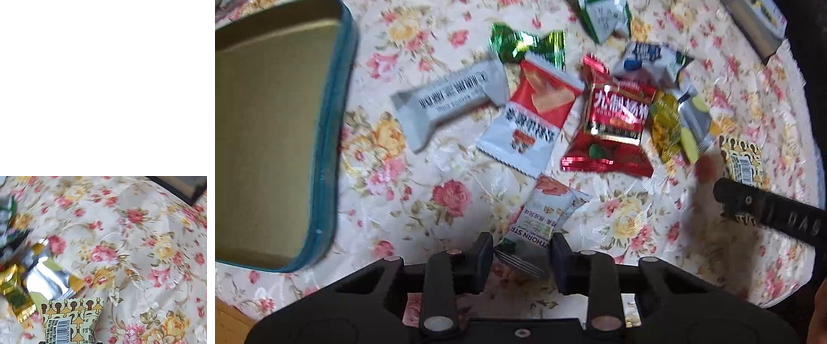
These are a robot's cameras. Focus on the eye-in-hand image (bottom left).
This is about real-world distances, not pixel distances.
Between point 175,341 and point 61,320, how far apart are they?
115 mm

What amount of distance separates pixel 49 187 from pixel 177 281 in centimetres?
20.1

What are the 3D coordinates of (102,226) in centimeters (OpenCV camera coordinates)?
(-0.1, -4.0, 23.9)

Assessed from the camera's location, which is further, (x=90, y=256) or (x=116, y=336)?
(x=90, y=256)

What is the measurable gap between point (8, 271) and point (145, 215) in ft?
0.57

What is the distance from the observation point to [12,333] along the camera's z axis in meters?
0.17

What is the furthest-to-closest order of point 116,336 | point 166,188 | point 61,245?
point 166,188
point 61,245
point 116,336

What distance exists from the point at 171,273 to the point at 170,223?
6.8 centimetres

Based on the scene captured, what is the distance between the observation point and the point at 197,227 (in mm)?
246

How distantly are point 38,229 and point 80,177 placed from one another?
0.10 metres

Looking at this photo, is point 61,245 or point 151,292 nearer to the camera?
point 151,292

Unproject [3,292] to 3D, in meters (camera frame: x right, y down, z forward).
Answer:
(-0.094, 0.028, 0.171)

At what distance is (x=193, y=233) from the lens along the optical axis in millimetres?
241

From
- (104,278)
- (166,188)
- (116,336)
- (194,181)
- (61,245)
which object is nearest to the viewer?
(116,336)

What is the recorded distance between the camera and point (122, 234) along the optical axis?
235mm

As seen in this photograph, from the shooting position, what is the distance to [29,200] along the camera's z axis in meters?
0.25

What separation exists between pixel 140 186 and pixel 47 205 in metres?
0.13

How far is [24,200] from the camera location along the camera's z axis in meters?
0.26

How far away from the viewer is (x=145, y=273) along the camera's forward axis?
21.0cm

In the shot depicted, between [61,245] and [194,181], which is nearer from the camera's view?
[61,245]

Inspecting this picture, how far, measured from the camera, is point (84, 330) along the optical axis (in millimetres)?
125

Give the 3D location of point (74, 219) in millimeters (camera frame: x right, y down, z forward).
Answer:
(-33, -49, 239)

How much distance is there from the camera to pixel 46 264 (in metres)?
0.19
